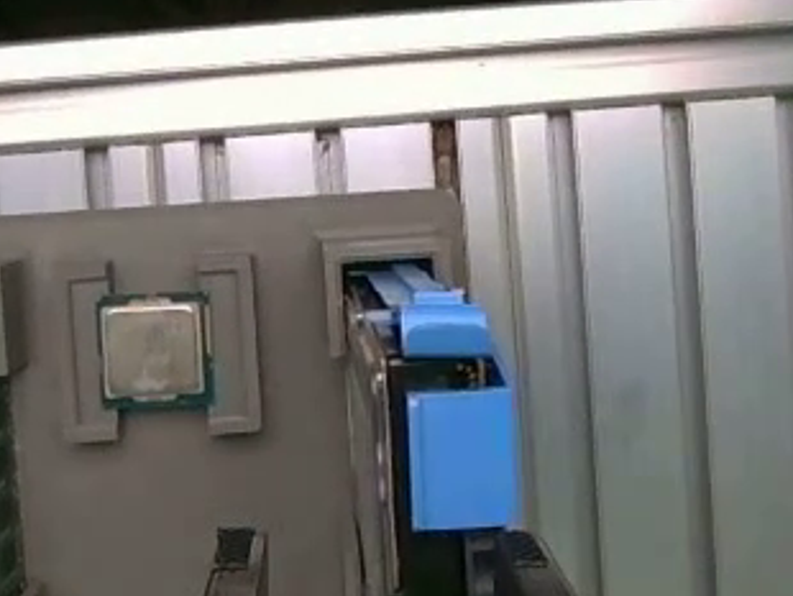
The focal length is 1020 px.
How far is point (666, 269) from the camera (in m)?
0.350
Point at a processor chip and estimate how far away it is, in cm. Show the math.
Pixel: (154, 351)
Edge pixels: (97, 353), (209, 347)
Span in pixels = sqrt((209 - 97)^2 + (353 - 347)^2) = 112 px
Physical span: about 3.7 cm
Distance from the camera = focal length * physical span / span in pixels = 1020 * 3.7 / 112 = 33.7 cm
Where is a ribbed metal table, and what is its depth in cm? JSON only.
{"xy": [789, 326], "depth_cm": 35.0}
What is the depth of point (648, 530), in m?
0.351
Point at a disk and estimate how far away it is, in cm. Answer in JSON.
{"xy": [454, 438], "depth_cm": 19.0}
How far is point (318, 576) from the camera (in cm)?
34.5
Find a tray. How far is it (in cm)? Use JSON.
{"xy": [126, 538], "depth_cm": 34.4}
